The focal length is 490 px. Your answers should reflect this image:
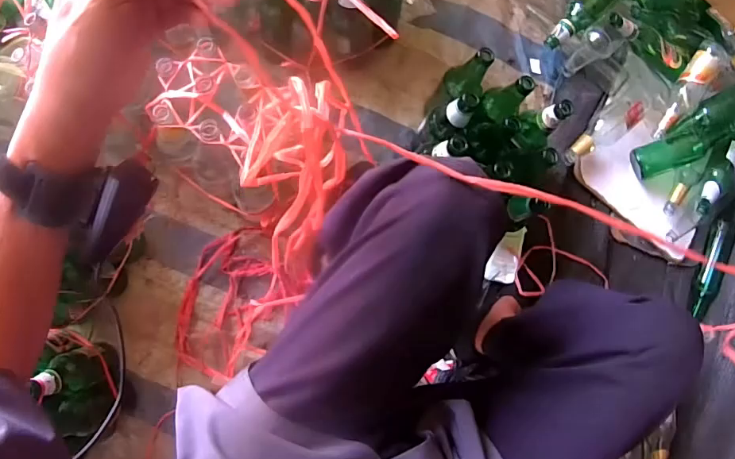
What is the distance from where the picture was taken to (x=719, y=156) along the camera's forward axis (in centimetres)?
84.0

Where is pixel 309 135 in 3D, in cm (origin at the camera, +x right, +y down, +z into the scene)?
(-4.5, -7.3, 37.6)

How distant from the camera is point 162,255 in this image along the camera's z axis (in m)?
0.83

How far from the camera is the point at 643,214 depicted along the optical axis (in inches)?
35.30

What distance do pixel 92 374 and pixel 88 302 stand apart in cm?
12.4

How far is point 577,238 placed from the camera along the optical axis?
87.1cm

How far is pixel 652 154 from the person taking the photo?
85.8 cm

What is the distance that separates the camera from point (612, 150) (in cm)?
89.7

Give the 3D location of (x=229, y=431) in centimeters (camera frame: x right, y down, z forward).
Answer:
(-12.5, 19.0, 41.6)

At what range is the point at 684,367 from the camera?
0.42 metres

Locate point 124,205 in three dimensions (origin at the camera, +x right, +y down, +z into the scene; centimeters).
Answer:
(-15.4, -1.5, 28.5)

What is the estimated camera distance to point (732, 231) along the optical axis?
0.86 metres

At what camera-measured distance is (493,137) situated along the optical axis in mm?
741

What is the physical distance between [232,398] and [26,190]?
0.28 m
